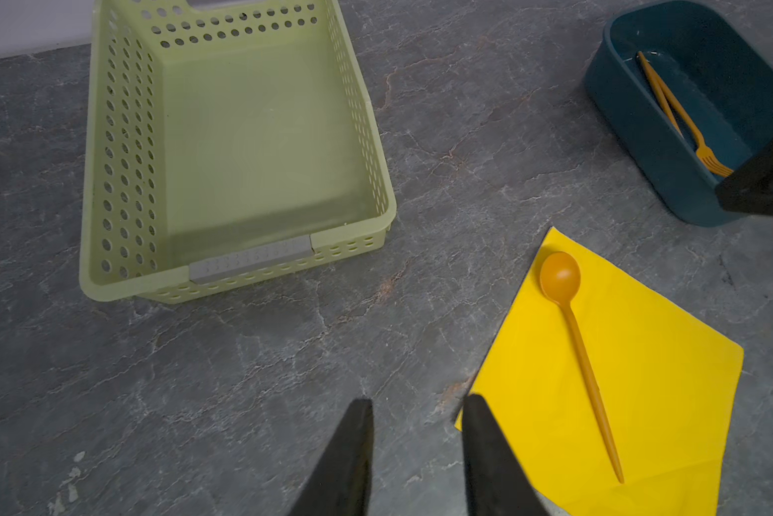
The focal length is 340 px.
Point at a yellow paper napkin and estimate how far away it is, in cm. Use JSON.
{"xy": [665, 365], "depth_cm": 30.3}
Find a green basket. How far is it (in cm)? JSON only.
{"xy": [238, 187], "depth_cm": 33.3}
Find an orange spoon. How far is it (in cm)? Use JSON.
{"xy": [559, 278], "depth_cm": 30.9}
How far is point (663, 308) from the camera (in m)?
0.323
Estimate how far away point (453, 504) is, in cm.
25.6
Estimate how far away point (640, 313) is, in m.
0.319
